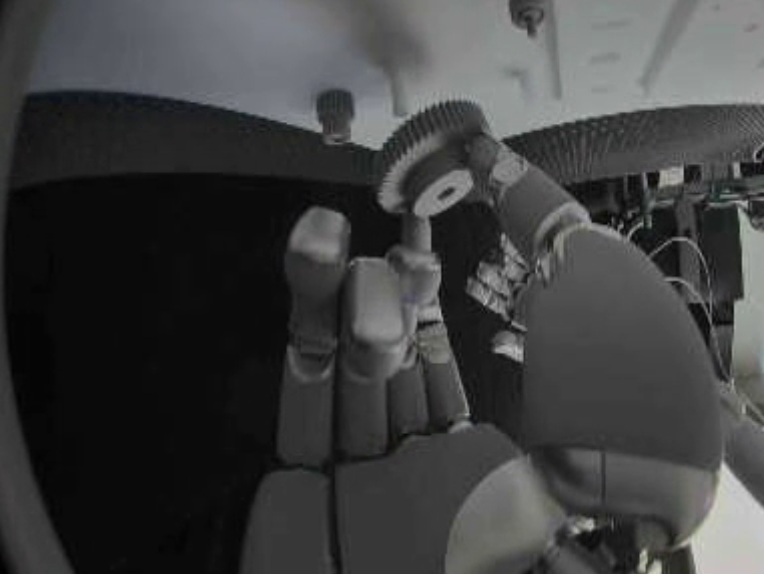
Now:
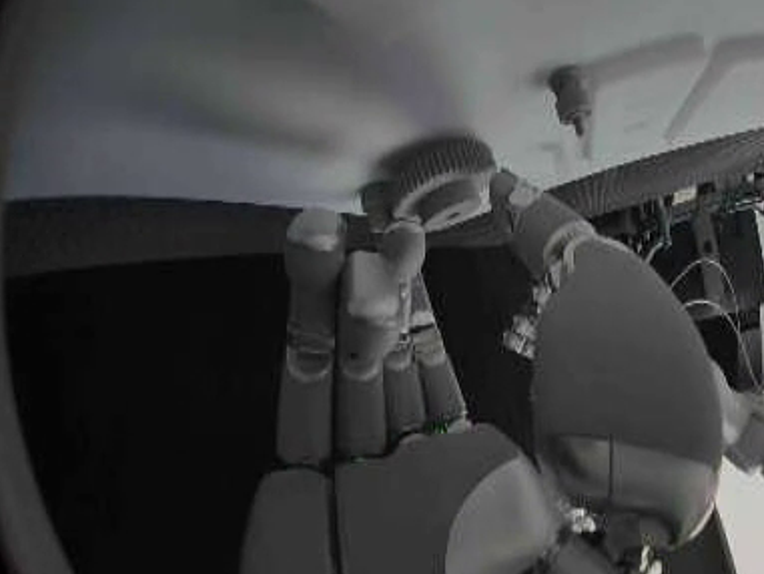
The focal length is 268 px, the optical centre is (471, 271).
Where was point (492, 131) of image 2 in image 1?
[450, 44]
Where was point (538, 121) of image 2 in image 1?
[495, 32]
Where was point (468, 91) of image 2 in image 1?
out of view
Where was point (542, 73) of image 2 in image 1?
out of view
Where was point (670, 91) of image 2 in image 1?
[640, 15]
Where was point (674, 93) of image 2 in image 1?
[645, 19]
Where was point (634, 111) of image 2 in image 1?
[602, 35]
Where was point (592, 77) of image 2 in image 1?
out of view
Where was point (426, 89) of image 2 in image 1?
out of view
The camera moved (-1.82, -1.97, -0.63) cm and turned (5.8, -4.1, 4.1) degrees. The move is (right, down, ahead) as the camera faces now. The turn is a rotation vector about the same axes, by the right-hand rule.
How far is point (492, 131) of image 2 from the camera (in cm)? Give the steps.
Match in image 1: (450, 44)
Lens distortion: too large to triangulate
Depth by eye: about 12.3 cm
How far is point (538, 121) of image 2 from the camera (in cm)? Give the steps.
Match in image 1: (495, 32)
Lens distortion: too large to triangulate
Depth by eye: about 12.3 cm
